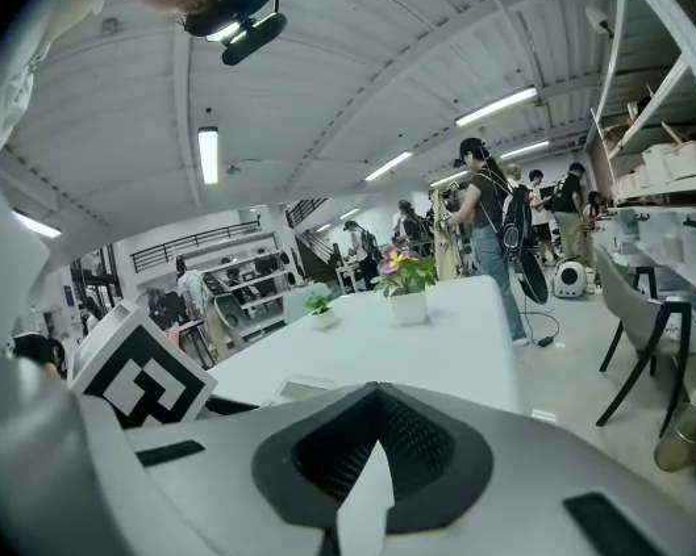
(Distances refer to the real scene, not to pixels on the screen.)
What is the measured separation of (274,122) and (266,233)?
230.9 centimetres

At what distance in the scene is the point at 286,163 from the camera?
3474mm

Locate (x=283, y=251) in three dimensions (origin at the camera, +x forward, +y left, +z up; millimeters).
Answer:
(4022, 1312, 536)

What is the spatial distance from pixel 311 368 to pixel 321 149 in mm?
3530

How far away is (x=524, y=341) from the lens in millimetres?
1204

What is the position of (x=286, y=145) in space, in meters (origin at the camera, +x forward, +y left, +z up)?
(2.890, 1.041, 2.125)

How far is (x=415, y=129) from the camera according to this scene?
305.8 cm

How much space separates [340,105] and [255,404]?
316.0 cm

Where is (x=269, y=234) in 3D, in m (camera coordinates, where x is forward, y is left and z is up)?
(4.234, 1.718, 0.940)

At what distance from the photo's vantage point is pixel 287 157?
3.26m

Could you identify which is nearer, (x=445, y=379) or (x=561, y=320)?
(x=445, y=379)

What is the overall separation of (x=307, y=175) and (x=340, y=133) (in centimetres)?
151.7

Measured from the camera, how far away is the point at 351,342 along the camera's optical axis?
374 mm

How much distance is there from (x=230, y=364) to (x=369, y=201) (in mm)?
5156

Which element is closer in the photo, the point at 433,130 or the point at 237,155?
the point at 237,155

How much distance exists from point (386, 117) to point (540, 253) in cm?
372.5

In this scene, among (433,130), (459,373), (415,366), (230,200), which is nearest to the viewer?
(459,373)

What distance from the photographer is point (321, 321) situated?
51.0cm

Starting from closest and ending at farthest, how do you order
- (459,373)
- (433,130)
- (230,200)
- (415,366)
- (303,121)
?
(459,373), (415,366), (303,121), (433,130), (230,200)

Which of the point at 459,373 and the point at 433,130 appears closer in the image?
the point at 459,373

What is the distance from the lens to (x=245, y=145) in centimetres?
254.0

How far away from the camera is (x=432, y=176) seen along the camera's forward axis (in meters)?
4.88

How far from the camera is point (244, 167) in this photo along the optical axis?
10.289 ft
